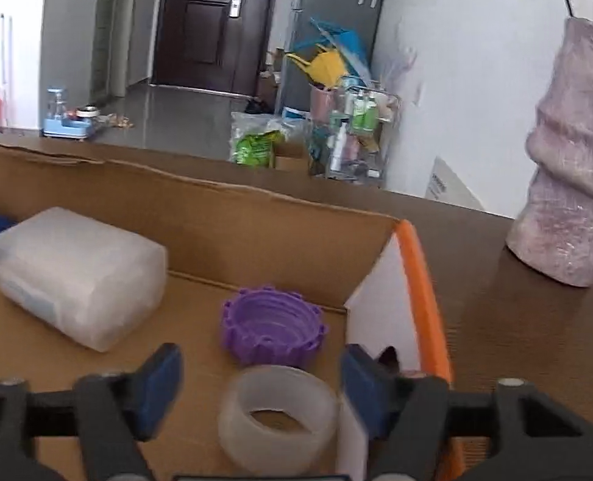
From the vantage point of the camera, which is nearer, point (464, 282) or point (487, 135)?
point (464, 282)

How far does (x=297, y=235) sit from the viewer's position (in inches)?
10.31

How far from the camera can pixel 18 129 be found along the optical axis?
7.854ft

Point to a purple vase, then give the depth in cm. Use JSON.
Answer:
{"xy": [588, 161], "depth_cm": 33.0}

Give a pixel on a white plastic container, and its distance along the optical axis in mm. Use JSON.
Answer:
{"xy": [79, 276], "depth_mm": 201}

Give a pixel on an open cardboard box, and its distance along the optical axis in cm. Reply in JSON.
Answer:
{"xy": [164, 197], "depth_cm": 25.6}

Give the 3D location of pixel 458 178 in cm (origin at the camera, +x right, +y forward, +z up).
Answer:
(44.3, 118.1, 17.0)

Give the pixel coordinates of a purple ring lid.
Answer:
[271, 325]

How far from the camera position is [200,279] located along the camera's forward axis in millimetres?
275

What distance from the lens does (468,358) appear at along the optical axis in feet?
0.866

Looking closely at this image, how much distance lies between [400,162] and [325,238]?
1.579 metres

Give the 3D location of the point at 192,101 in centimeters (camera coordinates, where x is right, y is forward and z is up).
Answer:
(-95.5, 400.3, 129.9)

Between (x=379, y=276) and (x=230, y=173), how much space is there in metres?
0.258

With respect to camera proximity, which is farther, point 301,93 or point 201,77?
point 201,77

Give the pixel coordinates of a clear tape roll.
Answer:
(277, 416)

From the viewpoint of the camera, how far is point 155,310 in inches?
9.62

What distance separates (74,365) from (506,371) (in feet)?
0.822

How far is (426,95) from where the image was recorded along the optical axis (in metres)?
1.579

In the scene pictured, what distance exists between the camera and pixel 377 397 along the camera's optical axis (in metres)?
0.092

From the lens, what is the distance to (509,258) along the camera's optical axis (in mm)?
409

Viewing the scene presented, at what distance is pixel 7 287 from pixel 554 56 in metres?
0.979

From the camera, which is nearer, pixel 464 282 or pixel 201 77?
pixel 464 282
